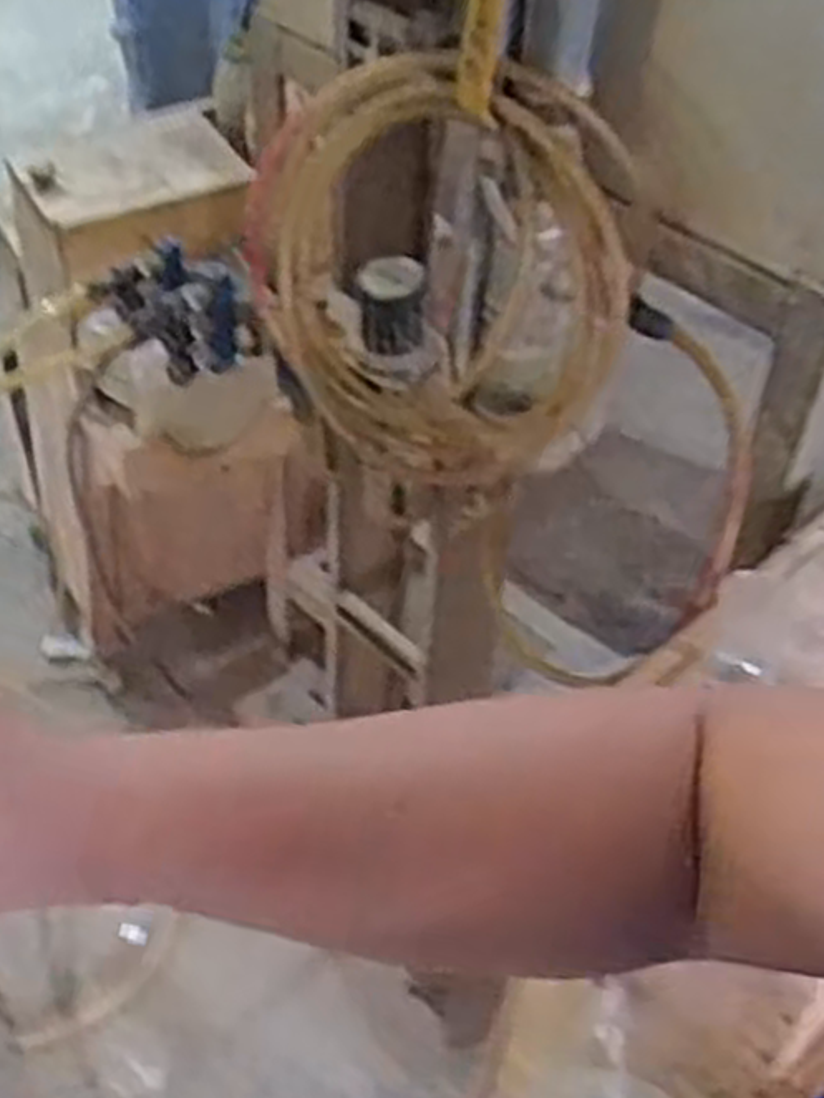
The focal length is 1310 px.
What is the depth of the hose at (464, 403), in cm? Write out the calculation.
Edge pixels: (444, 50), (444, 487)
Actual size ≈ 31.1 cm
Apparent size = 487 - 50 = 437 px
Depth = focal length × actual size / apparent size = 1310 × 31.1 / 437 = 93.2 cm
